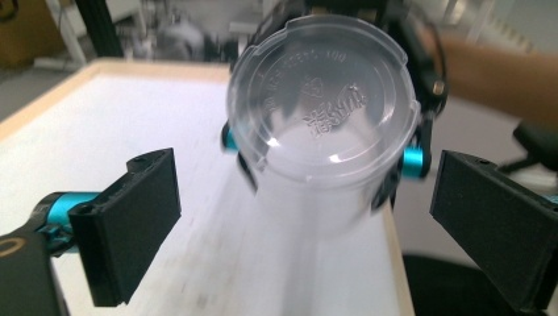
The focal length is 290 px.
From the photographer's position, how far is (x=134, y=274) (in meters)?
0.074

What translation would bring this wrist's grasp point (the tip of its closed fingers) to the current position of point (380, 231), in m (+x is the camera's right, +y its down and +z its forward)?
(0.096, 0.068, 0.182)

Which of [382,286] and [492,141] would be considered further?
[492,141]

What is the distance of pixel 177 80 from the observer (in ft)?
1.781

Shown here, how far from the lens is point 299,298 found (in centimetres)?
24.2

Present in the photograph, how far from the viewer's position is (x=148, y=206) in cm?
8.1

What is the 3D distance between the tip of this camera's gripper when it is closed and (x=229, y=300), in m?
0.175

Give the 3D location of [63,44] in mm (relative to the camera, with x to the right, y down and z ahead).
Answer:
(-1658, -877, 2180)

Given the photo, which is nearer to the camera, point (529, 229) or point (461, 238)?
point (529, 229)

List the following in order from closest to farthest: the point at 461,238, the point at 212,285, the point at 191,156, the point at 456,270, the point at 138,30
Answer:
1. the point at 461,238
2. the point at 212,285
3. the point at 191,156
4. the point at 456,270
5. the point at 138,30

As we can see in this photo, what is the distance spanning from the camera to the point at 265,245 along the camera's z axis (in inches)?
10.99

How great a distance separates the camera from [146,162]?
0.293 feet

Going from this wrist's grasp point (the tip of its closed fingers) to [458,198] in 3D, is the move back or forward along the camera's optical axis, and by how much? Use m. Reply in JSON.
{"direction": "back", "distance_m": 0.025}

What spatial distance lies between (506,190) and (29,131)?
0.539 meters

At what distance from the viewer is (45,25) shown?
6.653ft

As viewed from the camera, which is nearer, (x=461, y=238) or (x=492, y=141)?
(x=461, y=238)

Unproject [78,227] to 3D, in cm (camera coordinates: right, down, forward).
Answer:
(-4.4, 1.5, 6.2)

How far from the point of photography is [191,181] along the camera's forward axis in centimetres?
34.3

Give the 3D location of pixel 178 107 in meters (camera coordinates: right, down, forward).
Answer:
(-0.165, -0.083, 0.467)

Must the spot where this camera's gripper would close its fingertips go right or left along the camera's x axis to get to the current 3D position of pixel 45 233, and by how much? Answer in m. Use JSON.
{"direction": "left", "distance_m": 0.062}

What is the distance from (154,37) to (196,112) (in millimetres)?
2202

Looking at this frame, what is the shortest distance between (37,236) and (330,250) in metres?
0.249

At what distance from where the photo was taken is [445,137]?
61.67 inches

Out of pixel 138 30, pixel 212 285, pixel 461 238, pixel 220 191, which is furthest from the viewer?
pixel 138 30

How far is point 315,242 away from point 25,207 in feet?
1.024

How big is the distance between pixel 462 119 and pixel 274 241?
1837 millimetres

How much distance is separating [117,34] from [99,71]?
31.56 inches
